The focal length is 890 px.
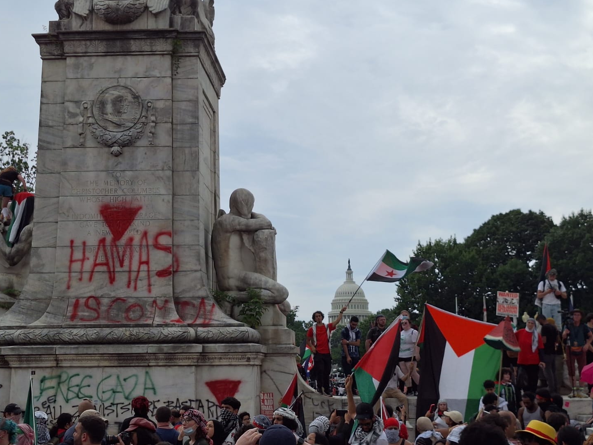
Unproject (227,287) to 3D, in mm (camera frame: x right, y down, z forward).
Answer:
(-1423, 1351, 18390)

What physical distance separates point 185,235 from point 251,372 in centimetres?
306

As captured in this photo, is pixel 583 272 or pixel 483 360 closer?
pixel 483 360

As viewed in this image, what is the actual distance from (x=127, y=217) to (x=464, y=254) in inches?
2058

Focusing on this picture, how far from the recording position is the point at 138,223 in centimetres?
1754

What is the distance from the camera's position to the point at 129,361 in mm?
16390

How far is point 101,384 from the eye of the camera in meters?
16.4

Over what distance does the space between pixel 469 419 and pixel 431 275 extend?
5853 centimetres

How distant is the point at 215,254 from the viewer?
61.2ft

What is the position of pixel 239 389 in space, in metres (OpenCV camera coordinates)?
(-1.05, 3.09, 16.49)

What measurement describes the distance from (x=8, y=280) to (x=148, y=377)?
3.93 meters

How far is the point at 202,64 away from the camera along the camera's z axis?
18799mm

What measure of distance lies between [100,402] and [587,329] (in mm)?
10139

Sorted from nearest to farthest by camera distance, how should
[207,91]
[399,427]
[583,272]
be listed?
[399,427]
[207,91]
[583,272]

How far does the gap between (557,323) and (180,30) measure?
11039 millimetres

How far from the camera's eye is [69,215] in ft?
58.0

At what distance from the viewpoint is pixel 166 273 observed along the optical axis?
1739cm

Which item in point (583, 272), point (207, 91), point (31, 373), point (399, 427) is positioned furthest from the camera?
point (583, 272)

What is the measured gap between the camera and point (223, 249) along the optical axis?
61.0ft

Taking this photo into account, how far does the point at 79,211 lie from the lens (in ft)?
58.0

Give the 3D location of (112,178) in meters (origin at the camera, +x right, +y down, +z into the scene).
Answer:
(-3.66, -0.87, 17.74)
